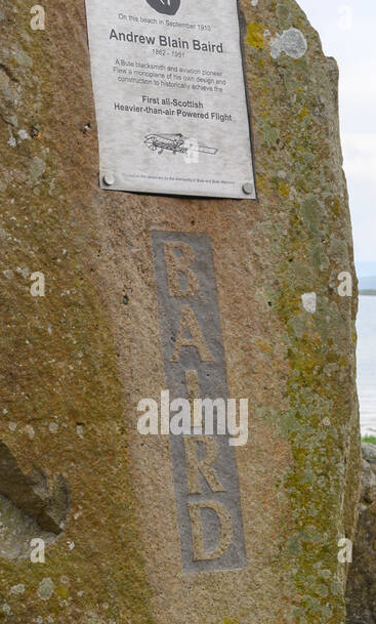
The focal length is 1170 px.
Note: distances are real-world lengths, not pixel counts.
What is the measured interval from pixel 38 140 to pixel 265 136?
27.8 inches

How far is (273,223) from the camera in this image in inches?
133

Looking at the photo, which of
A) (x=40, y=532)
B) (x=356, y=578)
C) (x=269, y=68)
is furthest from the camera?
(x=356, y=578)

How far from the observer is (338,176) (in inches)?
138

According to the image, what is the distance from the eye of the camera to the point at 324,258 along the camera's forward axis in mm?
3403

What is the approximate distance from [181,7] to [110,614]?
5.60 feet

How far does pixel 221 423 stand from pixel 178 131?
2.70 feet

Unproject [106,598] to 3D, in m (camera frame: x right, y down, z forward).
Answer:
(-0.21, 0.72, 2.88)

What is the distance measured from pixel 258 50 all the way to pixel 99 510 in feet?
4.72

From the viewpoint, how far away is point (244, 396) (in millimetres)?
3218

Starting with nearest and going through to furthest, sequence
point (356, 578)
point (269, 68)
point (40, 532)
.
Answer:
point (40, 532) → point (269, 68) → point (356, 578)

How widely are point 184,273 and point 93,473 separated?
2.06ft

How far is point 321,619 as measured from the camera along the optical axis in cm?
314

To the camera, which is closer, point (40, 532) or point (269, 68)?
point (40, 532)

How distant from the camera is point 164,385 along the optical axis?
3.11 meters

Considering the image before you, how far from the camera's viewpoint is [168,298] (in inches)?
125

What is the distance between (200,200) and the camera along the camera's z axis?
3.31m

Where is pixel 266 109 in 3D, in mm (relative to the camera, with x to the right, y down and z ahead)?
(228, -578, 3465)

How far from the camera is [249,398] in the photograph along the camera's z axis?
322 centimetres

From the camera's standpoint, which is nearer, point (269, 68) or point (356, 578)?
point (269, 68)

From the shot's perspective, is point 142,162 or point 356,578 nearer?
point 142,162

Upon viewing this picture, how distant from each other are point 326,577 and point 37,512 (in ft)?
2.76

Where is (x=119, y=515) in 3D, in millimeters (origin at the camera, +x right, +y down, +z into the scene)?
(-177, 522, 2958)
